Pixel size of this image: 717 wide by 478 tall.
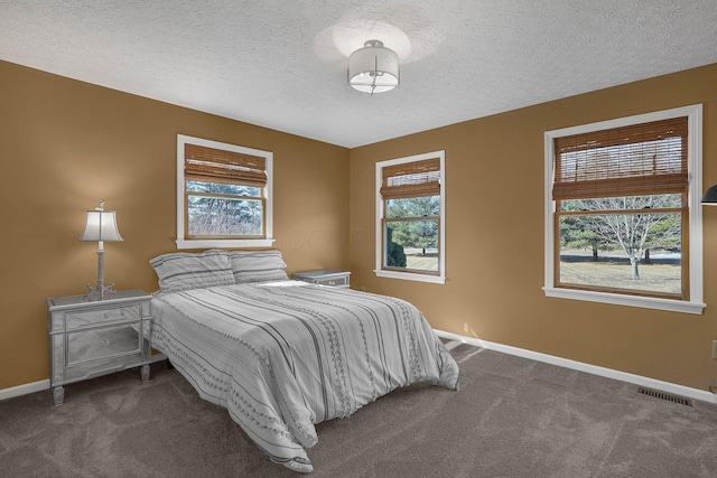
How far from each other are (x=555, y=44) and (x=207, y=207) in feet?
11.4

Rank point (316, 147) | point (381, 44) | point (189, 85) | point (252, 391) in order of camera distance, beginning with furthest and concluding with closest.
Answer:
point (316, 147)
point (189, 85)
point (381, 44)
point (252, 391)

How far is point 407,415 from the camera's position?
2.47 metres

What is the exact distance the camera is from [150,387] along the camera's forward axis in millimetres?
2889

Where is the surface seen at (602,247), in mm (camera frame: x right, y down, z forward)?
(2243, 82, 3332)

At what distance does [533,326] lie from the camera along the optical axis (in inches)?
143

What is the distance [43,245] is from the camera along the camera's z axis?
289 centimetres

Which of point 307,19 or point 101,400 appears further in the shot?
point 101,400

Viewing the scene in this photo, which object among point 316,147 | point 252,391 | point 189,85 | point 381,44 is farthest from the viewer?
point 316,147

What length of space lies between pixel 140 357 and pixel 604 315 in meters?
3.97

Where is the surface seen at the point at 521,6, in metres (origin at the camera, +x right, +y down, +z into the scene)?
(0.93, -1.33, 2.06)

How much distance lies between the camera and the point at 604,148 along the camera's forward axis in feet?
10.7

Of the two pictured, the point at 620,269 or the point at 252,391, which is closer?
the point at 252,391

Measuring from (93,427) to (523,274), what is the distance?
12.3 feet

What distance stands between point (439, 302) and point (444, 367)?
5.10ft

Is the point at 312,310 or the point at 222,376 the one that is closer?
the point at 222,376

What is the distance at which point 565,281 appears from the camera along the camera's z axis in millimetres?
3527

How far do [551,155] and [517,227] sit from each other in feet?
2.53

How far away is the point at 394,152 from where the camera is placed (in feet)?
16.0

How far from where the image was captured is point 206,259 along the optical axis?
11.9ft

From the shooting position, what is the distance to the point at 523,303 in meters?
3.69

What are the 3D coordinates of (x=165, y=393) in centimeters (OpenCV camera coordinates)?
(-149, 119, 279)

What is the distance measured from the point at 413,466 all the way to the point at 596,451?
42.8 inches
